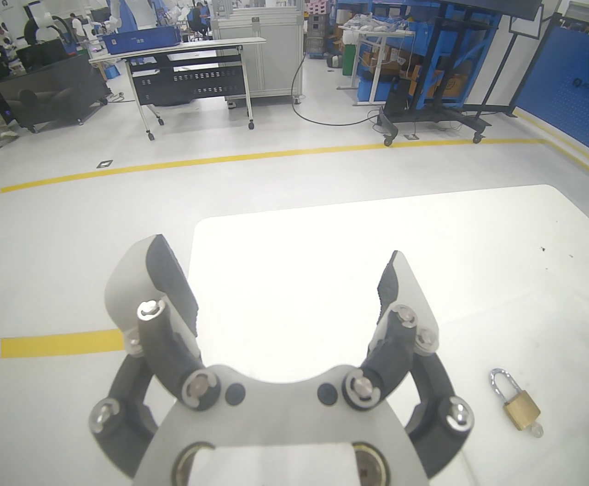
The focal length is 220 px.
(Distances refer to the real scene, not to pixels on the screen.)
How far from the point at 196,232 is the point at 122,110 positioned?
11.976ft

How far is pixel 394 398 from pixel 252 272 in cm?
28.1

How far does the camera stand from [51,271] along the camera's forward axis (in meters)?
1.199

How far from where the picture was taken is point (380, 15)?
285.1 centimetres

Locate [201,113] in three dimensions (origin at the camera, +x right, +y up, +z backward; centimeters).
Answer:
(-103.7, 159.9, -266.5)

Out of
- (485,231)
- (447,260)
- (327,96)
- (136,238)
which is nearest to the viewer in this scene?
(447,260)

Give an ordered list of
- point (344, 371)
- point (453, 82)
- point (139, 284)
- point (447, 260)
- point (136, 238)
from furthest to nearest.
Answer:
point (453, 82) > point (136, 238) > point (447, 260) > point (139, 284) > point (344, 371)

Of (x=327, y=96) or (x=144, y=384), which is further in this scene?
(x=327, y=96)

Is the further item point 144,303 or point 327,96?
point 327,96

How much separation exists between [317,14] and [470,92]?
3.877m

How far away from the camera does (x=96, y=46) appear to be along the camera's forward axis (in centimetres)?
286.8

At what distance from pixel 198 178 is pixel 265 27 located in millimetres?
1977

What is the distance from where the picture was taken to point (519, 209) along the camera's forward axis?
507 mm

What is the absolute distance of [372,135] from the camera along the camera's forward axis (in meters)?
2.212

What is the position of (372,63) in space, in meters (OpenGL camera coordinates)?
(1.076, 2.229, -2.625)

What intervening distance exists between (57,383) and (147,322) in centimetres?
134.4

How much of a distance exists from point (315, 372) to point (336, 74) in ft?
16.090

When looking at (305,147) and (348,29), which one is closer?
(305,147)

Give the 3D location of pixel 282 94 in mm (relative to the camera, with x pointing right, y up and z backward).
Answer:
(-43, 1927, -2801)

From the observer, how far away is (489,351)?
31.1cm

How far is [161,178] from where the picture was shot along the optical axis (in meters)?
1.767

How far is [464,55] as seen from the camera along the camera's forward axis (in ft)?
6.658

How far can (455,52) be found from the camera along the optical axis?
1.923 meters
